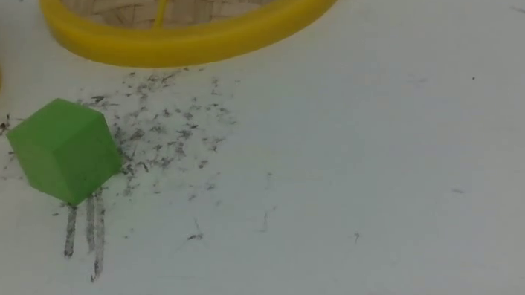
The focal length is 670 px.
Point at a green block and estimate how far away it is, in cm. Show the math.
Pixel: (62, 140)
Edges: (38, 110), (95, 190)
Apparent span = √((95 - 38)² + (190 - 110)²) = 98 px
Actual span ≈ 4.8 cm
Depth = focal length · actual span / apparent span = 670 · 4.8 / 98 = 32.8 cm
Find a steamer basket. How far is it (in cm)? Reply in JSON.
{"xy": [152, 4], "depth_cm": 43.5}
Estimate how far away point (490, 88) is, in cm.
36.4
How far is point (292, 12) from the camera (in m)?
0.427
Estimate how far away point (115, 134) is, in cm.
37.7
